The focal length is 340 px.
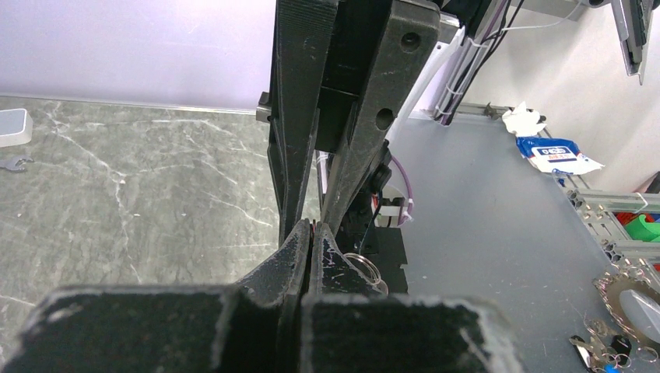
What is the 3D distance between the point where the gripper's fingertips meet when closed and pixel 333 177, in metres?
0.027

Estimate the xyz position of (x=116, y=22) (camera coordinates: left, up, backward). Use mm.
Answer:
(376, 293, -587)

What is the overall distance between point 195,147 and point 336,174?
0.516 meters

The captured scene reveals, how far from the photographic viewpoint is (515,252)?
1.841ft

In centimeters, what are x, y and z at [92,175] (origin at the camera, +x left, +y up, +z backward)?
(37.9, 2.1, -53.3)

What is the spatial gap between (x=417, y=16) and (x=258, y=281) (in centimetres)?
11.1

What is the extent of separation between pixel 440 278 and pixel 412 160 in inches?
9.96

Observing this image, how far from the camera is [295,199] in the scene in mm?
154

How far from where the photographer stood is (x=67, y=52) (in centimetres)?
61.8

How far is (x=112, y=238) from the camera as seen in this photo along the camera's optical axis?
468 millimetres

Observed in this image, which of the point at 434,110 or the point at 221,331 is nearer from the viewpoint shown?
the point at 221,331

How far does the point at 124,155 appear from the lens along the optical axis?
1.862ft

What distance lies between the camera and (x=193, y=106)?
729 millimetres

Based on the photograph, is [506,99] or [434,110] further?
[506,99]

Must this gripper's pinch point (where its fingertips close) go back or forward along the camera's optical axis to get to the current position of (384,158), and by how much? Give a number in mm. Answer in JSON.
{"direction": "forward", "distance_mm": 312}

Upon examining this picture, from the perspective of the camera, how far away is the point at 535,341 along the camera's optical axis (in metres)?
0.464

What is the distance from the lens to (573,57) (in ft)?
3.138

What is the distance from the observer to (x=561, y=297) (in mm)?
517

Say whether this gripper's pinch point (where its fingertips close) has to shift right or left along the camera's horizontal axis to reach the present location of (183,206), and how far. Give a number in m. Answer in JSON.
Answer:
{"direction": "left", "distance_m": 0.221}

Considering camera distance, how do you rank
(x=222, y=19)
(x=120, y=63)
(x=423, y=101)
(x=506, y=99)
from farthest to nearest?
1. (x=506, y=99)
2. (x=423, y=101)
3. (x=120, y=63)
4. (x=222, y=19)

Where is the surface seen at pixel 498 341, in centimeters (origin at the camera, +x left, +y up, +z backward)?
(-1.6, -1.4, -3.1)

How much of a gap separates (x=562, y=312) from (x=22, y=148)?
0.892m

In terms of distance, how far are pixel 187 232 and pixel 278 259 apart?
441mm

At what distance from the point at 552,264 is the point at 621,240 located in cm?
15.4

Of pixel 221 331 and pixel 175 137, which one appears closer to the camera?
pixel 221 331

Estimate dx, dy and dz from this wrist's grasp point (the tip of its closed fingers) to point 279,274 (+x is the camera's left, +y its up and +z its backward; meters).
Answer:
(0.007, -0.005, 0.063)

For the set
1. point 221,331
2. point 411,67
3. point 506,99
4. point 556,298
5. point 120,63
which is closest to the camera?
point 221,331
